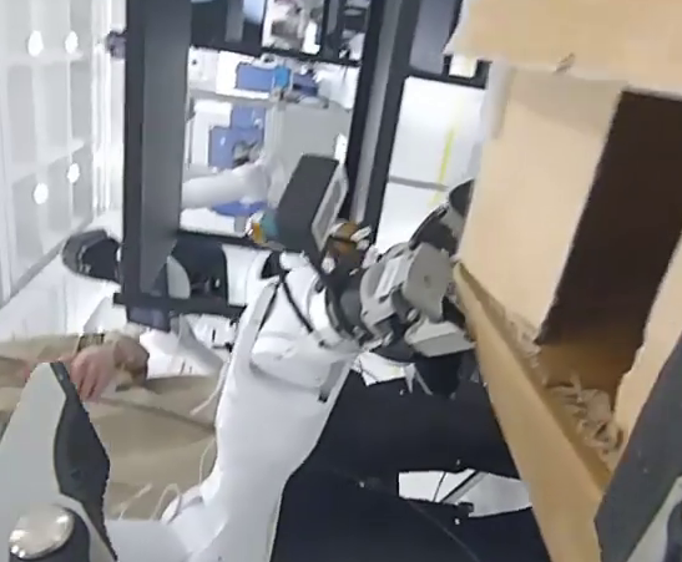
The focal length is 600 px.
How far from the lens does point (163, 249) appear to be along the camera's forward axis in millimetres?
984

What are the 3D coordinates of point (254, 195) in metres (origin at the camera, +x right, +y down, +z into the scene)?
(-0.238, -0.213, 1.642)

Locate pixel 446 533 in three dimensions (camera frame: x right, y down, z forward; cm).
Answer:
(16.2, 40.9, 92.8)

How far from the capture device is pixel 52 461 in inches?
3.65

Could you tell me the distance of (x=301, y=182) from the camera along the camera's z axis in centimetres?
43.6

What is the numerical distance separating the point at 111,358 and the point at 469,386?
1.965ft

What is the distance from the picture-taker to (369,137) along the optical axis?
890 millimetres

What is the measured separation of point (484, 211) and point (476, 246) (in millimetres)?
23

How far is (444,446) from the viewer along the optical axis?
1008 millimetres

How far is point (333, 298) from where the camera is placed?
0.48 metres

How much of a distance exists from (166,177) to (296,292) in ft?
1.71

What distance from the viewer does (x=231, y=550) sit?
0.63 m

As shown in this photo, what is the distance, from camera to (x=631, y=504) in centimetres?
8.2

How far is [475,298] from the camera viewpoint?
339 millimetres

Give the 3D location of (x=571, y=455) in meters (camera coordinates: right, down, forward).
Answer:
(0.085, 0.067, 0.216)
